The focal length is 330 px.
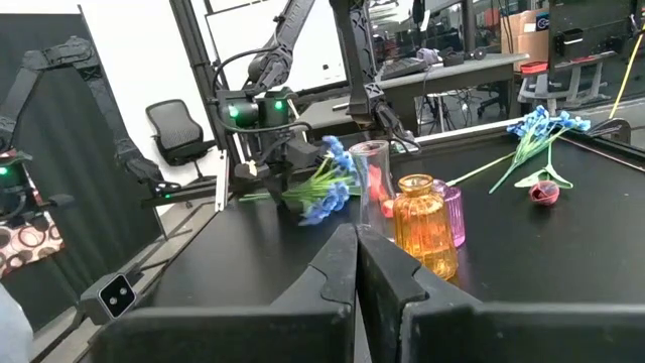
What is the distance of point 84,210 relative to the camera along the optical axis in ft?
6.95

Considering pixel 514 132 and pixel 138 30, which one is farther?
pixel 138 30

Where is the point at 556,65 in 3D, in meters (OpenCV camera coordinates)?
(1.451, -0.745, 2.067)

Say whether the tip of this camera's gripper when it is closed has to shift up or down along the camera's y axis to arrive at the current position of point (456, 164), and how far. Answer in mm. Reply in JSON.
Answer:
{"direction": "up", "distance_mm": 53}

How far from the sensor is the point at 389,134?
2.447ft

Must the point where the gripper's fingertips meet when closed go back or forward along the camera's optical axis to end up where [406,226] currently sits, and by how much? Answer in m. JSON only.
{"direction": "forward", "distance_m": 0.221}

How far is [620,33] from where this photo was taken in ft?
6.36

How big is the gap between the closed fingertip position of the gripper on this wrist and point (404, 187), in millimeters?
231

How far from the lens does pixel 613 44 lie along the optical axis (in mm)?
1974

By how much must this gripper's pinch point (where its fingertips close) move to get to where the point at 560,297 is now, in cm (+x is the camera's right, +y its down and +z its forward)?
(20.2, 8.8, 18.8)

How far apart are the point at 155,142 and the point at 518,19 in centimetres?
328.7

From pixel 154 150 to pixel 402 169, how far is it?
3.23 metres

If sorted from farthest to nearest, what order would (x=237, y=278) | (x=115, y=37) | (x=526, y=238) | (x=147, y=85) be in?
(x=147, y=85)
(x=115, y=37)
(x=237, y=278)
(x=526, y=238)

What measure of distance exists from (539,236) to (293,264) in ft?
1.01

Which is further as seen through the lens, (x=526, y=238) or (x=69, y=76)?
(x=69, y=76)

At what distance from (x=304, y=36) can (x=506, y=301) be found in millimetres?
3199

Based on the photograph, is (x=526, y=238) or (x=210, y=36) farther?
(x=210, y=36)

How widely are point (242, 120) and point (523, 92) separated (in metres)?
3.35

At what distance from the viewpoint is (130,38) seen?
9.760 ft

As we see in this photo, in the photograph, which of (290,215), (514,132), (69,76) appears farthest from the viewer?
(69,76)

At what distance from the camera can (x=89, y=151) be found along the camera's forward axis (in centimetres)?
218.8

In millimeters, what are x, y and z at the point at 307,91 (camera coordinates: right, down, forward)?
(-212, -917, 3310)

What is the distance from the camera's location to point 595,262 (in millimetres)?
329

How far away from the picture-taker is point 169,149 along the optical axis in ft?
11.15

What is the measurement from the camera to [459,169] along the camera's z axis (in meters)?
0.62

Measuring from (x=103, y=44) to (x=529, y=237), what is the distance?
344.0cm

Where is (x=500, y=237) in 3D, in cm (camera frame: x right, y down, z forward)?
(21.1, 6.8, 40.2)
